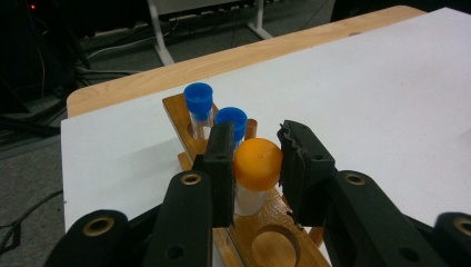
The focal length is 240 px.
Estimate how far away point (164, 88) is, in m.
0.377
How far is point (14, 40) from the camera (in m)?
1.040
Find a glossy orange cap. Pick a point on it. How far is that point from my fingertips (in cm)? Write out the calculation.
Where the fingertips would meet: pixel (255, 149), depth ≈ 11.4 cm
Glossy orange cap: pixel (259, 155), depth ≈ 9.0 cm
Ahead = object depth − fingertip depth = 9.0 − 11.4 = -2.4 cm
Right of the fingertips ≈ -0.1 cm
Down from the fingertips ≈ 0.0 cm
Straight-line distance = √(ahead² + right² + down²) = √((-2.4)² + (-0.1)² + 0.0²) = 2.4 cm
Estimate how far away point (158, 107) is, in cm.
31.8
